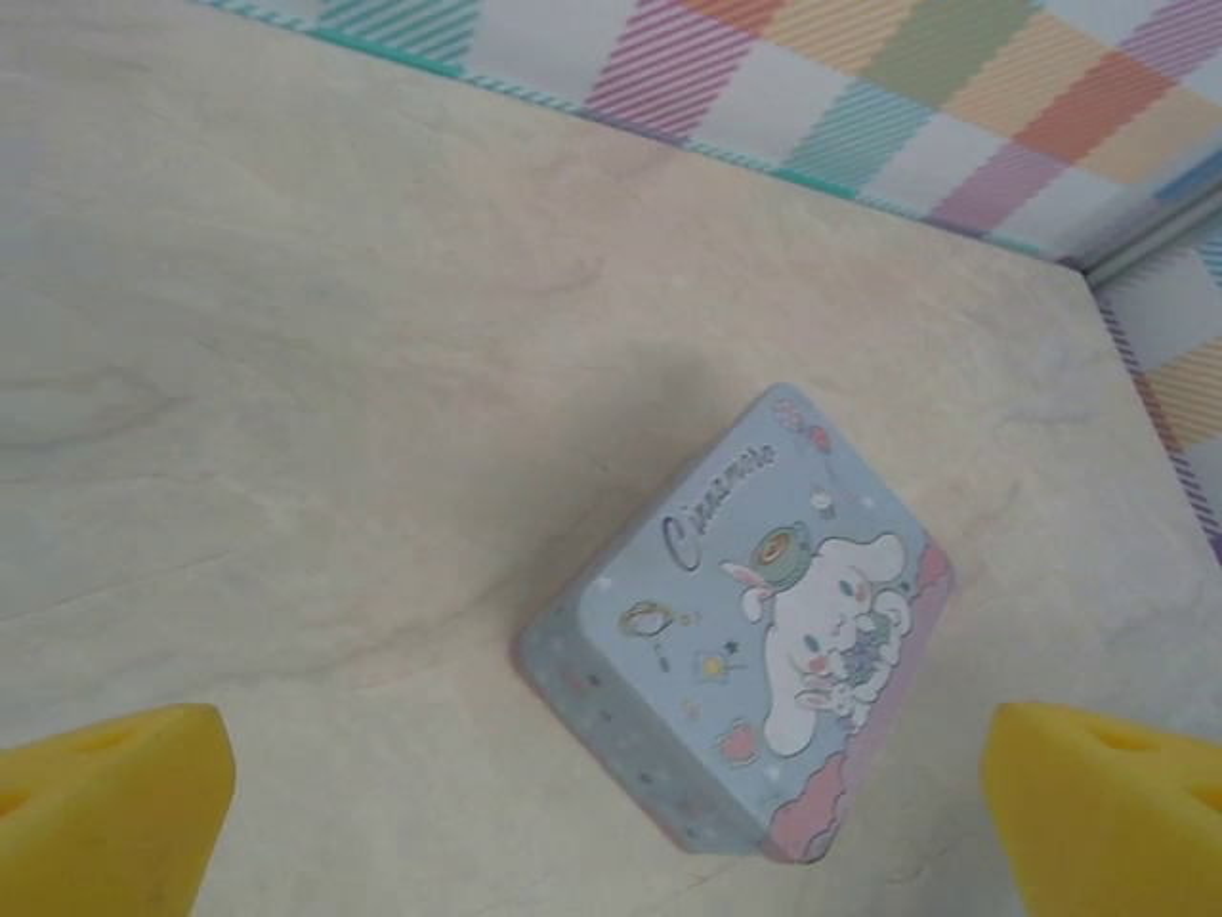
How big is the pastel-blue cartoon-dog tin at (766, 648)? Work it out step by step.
True size ≈ 18.3 cm
Edges: (626, 788), (907, 510)
Size in the image = √((907 − 626)² + (788 − 510)²) = 395 px
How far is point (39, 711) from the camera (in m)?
0.243
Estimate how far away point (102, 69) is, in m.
0.352
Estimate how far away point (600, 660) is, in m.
0.262
